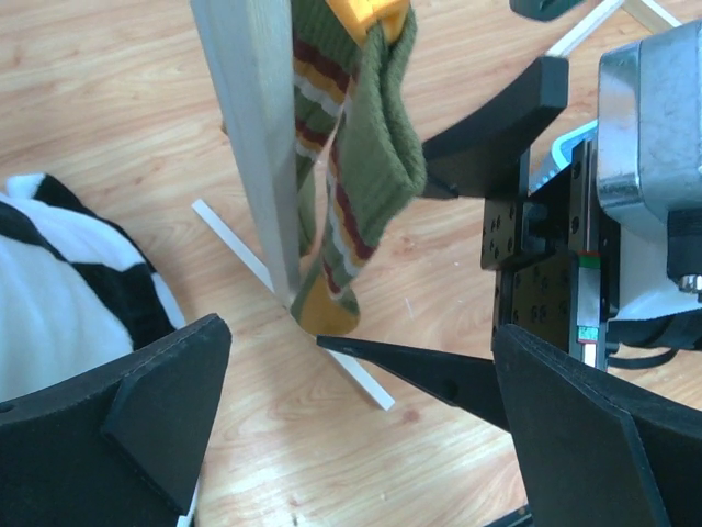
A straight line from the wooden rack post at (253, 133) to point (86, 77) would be 19 inches long.
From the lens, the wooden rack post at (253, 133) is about 6 inches away.
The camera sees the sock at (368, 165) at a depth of 5 inches.
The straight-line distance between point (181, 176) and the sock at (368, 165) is 16 inches.
